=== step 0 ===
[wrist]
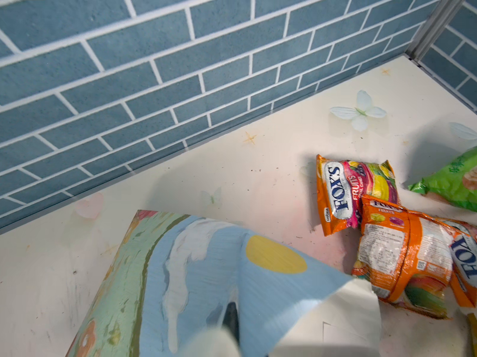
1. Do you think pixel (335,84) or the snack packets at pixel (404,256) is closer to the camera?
the snack packets at pixel (404,256)
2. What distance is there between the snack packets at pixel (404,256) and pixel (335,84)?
16.0 in
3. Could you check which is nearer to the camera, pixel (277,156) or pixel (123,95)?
pixel (123,95)
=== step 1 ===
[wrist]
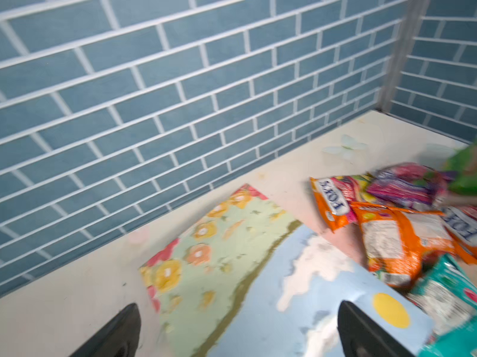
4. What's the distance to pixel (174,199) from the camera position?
20.8 in
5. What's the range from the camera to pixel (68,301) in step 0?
12.1 in
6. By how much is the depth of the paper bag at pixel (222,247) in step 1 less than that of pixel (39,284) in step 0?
2.0 in
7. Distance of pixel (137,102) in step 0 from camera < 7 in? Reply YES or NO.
NO
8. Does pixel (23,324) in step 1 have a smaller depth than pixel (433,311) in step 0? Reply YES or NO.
NO
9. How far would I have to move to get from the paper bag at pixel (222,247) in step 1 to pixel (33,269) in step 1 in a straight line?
19.4 in
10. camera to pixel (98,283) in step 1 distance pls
15.6 in
